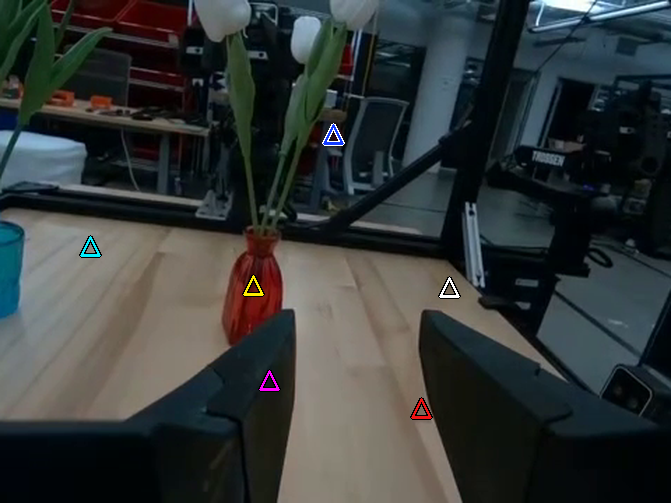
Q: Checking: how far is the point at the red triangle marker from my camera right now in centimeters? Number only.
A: 39.5
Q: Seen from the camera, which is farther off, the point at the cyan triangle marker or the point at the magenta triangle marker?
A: point at the cyan triangle marker
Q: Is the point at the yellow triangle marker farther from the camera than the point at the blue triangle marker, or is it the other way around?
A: point at the blue triangle marker
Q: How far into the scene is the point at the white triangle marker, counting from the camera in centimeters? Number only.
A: 68.3
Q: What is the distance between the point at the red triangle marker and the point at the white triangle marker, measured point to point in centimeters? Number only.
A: 31.5
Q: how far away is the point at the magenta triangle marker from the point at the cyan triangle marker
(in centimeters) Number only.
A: 61.5
